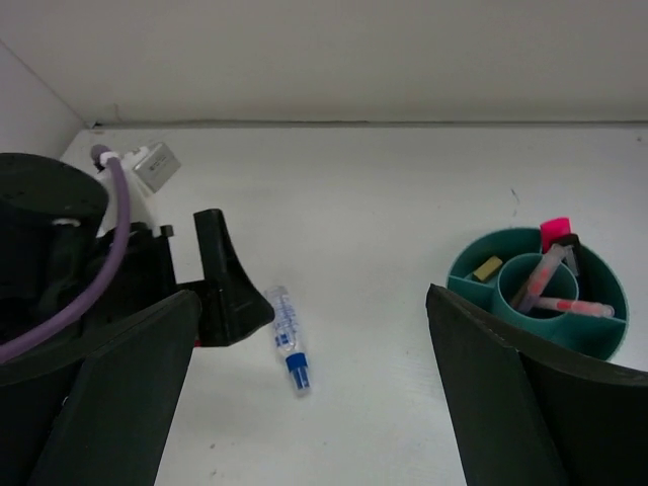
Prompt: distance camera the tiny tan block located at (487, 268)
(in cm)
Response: About 41.7 cm.

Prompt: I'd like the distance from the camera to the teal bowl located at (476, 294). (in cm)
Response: About 37.6 cm.

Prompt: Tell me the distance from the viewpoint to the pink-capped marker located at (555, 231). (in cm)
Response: 35.6 cm or so.

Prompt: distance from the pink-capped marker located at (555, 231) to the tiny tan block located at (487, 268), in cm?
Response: Straight line: 8.0 cm.

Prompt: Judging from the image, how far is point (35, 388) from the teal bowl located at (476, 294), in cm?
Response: The distance is about 36.4 cm.

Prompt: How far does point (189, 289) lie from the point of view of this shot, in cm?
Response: 29.2 cm from the camera.

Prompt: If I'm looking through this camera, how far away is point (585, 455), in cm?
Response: About 6.1 cm from the camera.

